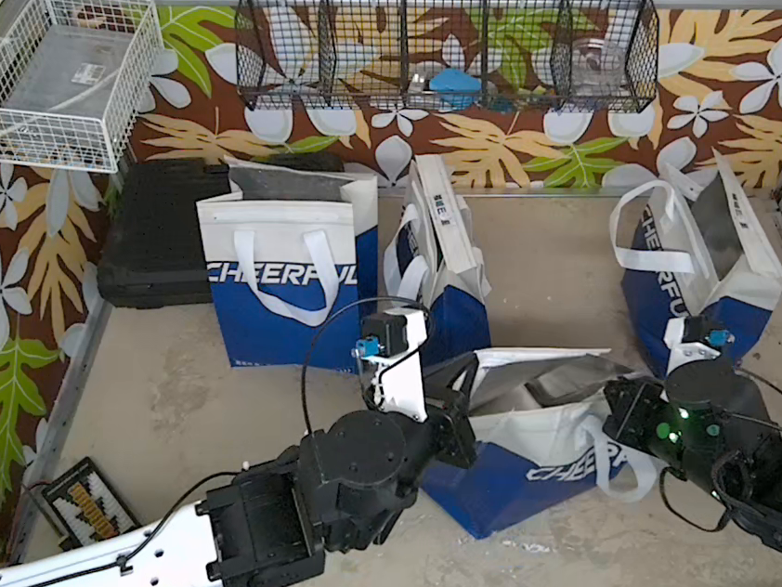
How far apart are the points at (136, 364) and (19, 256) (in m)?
0.23
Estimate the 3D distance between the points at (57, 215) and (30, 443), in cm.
32.9
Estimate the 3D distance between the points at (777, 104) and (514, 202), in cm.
46.1
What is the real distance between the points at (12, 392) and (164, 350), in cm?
20.2
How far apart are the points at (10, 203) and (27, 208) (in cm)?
3.7
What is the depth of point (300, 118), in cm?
115.1
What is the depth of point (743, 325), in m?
0.88
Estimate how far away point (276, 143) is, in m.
1.19
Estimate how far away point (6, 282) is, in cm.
89.1
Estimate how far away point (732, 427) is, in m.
0.53
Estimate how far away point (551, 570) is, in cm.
83.6
